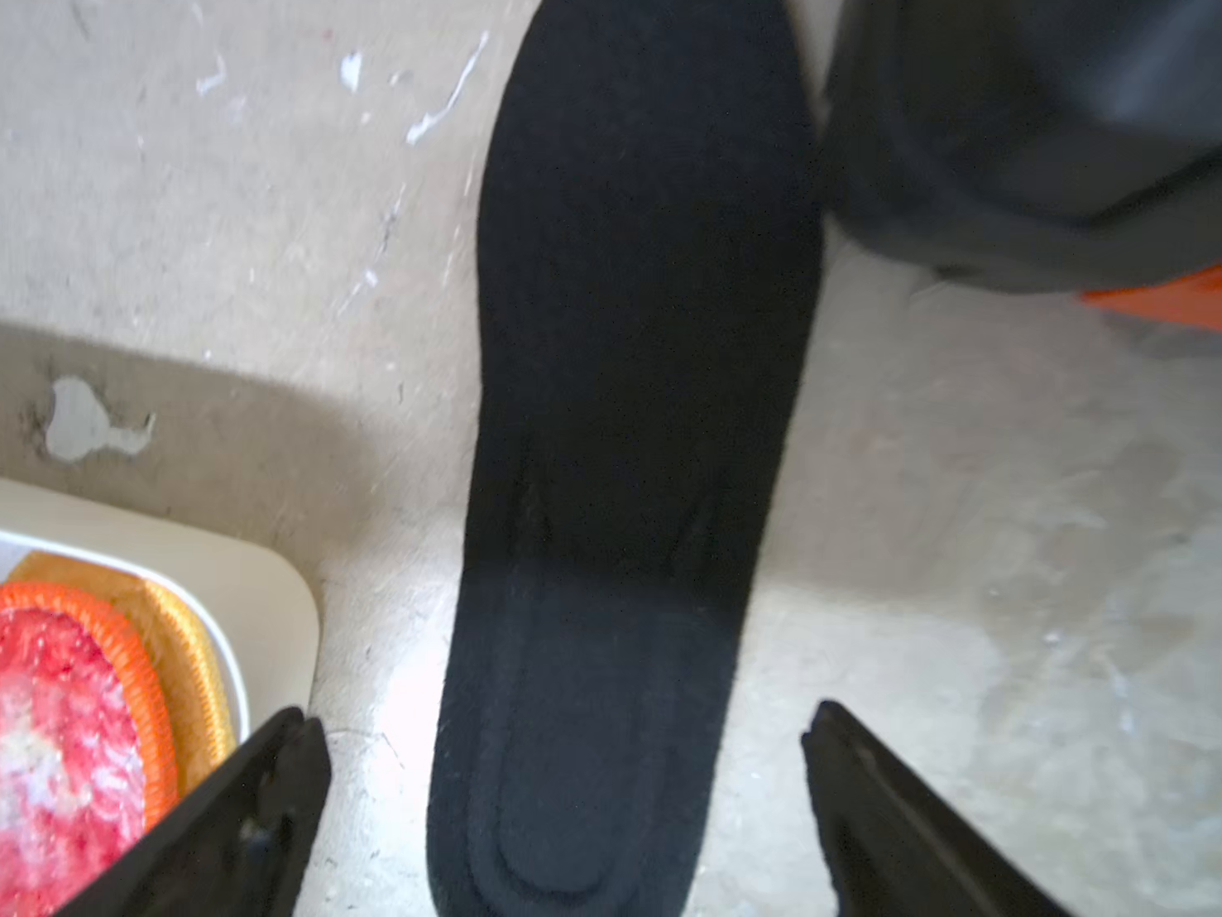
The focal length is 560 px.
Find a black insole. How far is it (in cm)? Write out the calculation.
Location: (650, 236)
Edges: (481, 409), (783, 435)
Apparent size = √((783 - 481)² + (435 - 409)²) = 303 px
Real size ≈ 7.2 cm
Distance = focal length × real size / apparent size = 560 × 7.2 / 303 = 13.3 cm
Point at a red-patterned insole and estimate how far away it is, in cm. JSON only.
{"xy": [26, 780], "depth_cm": 12.9}
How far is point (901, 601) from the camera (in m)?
0.13
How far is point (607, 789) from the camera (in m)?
0.14
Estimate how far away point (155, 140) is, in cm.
14.2
